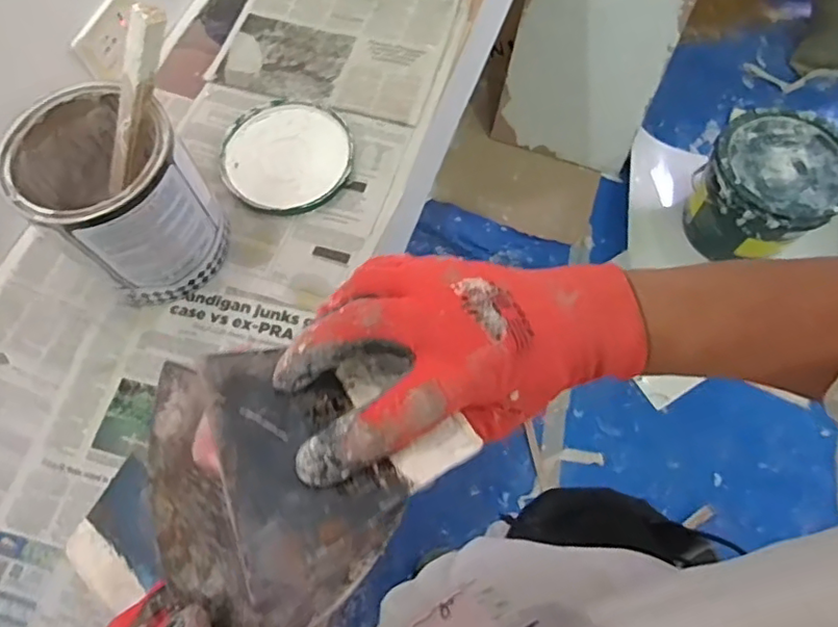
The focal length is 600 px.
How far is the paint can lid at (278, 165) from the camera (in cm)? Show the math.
Edge pixels: (220, 158), (353, 158)
Physical span ≈ 17.4 cm
Span in the image = 353 − 220 = 133 px
Distance = focal length × physical span / span in the image = 600 × 17.4 / 133 = 78.5 cm
